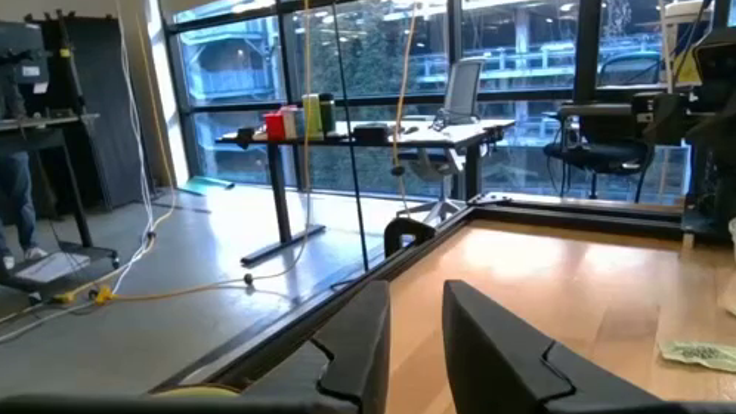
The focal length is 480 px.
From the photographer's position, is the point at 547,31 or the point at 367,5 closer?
the point at 547,31

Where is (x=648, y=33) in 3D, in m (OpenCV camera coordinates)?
(1.514, -0.939, 2.605)

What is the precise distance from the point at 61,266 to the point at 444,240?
2.333 metres

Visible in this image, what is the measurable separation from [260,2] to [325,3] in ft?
1.787

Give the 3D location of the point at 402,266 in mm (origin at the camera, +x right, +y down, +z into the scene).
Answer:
(46, 79, 632)

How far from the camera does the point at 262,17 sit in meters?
3.538

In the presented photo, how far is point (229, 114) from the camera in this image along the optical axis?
3943 millimetres

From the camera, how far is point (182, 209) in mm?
3711

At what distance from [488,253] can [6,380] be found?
1.821 meters

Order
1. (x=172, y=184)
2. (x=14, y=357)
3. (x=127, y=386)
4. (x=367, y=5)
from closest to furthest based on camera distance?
1. (x=127, y=386)
2. (x=14, y=357)
3. (x=367, y=5)
4. (x=172, y=184)

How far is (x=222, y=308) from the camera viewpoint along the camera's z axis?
2.067 metres

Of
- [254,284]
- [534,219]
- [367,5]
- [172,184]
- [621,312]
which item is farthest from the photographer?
[172,184]

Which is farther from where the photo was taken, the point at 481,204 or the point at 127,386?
the point at 127,386

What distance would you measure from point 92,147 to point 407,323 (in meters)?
3.619

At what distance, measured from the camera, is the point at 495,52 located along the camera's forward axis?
9.796ft

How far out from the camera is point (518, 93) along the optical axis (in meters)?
2.987

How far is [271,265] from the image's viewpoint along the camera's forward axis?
250.1 centimetres

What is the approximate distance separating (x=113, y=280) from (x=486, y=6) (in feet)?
8.636

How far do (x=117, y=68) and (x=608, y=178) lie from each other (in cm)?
348.4

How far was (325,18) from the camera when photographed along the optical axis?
333.4cm

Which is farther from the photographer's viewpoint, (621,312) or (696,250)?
(696,250)

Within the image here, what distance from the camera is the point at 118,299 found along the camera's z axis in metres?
2.214

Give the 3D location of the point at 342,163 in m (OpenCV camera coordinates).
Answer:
(-0.190, -0.316, 3.508)
